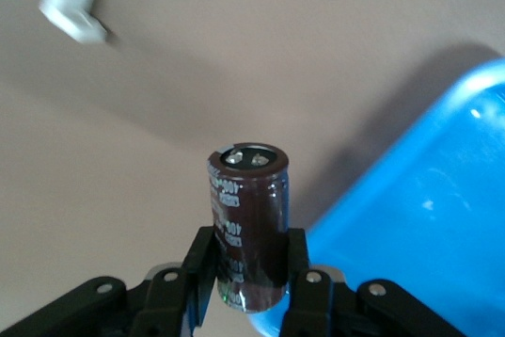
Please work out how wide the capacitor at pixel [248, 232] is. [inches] Probably around 1.1 inches.
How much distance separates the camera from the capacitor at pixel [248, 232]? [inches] It's about 5.2 inches away.
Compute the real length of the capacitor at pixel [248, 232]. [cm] Estimated 6.6 centimeters.
